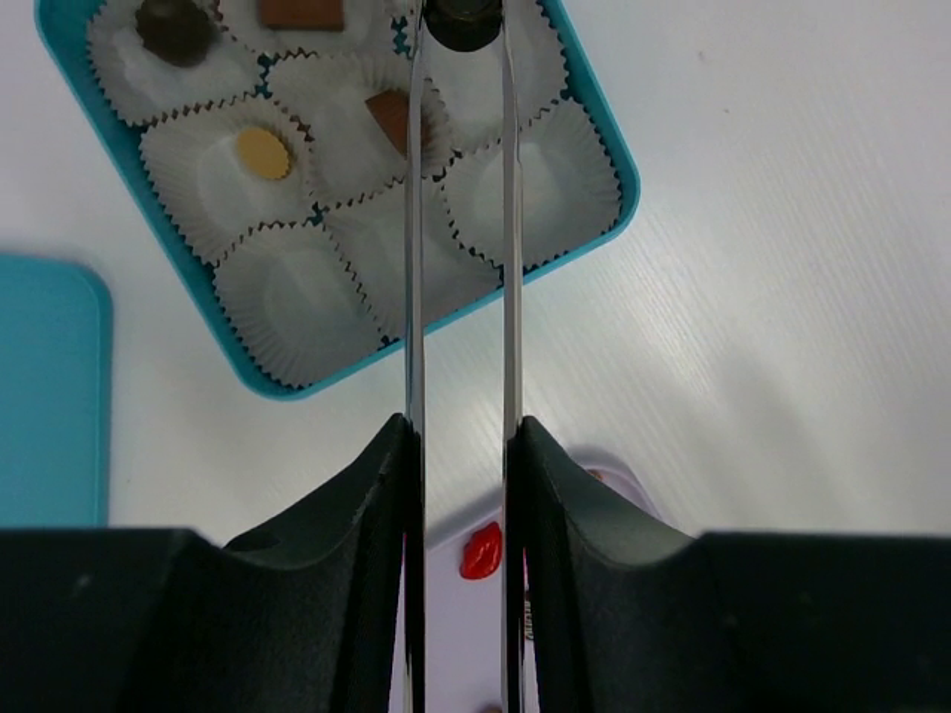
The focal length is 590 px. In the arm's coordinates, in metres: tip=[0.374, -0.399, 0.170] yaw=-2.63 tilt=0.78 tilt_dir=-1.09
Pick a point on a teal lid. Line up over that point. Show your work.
Teal lid: pixel (54, 303)
Where the gripper would land: (456, 367)
Gap right in the image ≈ -0.196 m
Gap up in the image ≈ 0.032 m
Image right, in the arm's axes = (cos(yaw), sin(yaw)) = (cos(-2.63), sin(-2.63)) = (-0.872, -0.490)
Image up, in the arm's axes = (-sin(yaw), cos(yaw)) = (0.490, -0.872)
Move = gap right × image right + gap up × image up = -0.196 × (-0.872, -0.490) + 0.032 × (0.490, -0.872) = (0.187, 0.068) m
Goal = tip + move = (0.374, -0.399) + (0.187, 0.068) = (0.561, -0.331) m
Distance to move = √(0.187² + 0.068²) = 0.199 m
Lined up to begin with (within 0.02 m)? 0.199 ≥ 0.02, so no
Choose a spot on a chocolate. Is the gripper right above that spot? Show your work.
Chocolate: pixel (176, 30)
Where the gripper would land: (456, 367)
Gap right in the image ≈ -0.120 m
Gap up in the image ≈ 0.149 m
Image right, in the arm's axes = (cos(yaw), sin(yaw)) = (cos(-2.63), sin(-2.63)) = (-0.872, -0.490)
Image up, in the arm's axes = (-sin(yaw), cos(yaw)) = (0.490, -0.872)
Move = gap right × image right + gap up × image up = -0.120 × (-0.872, -0.490) + 0.149 × (0.490, -0.872) = (0.178, -0.071) m
Goal = tip + move = (0.374, -0.399) + (0.178, -0.071) = (0.552, -0.470) m
Distance to move = √(0.178² + (-0.071)²) = 0.192 m
Lined up (within 0.02 m)? 0.192 ≥ 0.02, so no
